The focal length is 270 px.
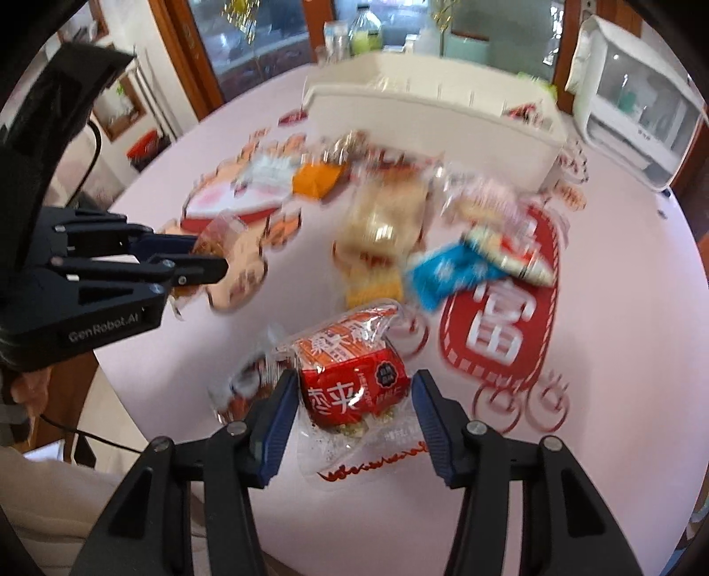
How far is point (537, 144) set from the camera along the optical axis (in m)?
0.181

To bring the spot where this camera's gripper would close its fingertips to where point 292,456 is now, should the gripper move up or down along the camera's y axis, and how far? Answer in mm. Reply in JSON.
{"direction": "down", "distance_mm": 67}

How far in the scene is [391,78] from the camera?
37.0cm

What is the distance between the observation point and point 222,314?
0.217m

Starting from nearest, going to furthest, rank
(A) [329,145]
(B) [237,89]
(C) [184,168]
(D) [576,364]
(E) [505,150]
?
(D) [576,364], (E) [505,150], (A) [329,145], (C) [184,168], (B) [237,89]

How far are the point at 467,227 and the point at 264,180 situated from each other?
8.90 inches

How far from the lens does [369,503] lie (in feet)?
0.470

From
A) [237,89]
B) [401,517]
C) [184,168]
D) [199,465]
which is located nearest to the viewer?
[199,465]

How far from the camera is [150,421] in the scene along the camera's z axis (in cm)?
17.7

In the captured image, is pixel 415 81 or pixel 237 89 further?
pixel 237 89

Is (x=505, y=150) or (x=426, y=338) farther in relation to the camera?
(x=505, y=150)

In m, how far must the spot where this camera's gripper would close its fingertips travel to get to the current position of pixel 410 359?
0.067

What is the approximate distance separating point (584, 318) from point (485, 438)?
20.1cm

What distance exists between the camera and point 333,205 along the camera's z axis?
10.18 inches

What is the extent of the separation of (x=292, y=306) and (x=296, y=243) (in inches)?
2.58

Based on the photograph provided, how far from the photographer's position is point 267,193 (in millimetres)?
281

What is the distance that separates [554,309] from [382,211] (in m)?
0.170

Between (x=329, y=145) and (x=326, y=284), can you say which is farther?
(x=329, y=145)

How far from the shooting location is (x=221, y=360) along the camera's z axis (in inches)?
7.80

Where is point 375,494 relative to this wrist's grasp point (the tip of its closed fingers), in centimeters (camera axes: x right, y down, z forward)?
(1.2, 8.8, 1.7)

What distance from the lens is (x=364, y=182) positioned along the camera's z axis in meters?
0.224

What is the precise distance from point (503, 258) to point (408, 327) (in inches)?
3.39

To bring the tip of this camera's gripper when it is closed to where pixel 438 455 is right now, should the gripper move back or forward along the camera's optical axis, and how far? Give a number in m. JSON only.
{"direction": "back", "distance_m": 0.052}

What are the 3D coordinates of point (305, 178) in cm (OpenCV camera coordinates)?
(-5.1, -13.0, 25.4)

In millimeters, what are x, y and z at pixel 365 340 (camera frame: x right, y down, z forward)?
(4, 15, 114)

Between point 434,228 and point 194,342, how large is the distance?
0.239 meters

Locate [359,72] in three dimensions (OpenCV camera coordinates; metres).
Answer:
(0.007, -0.389, 0.328)
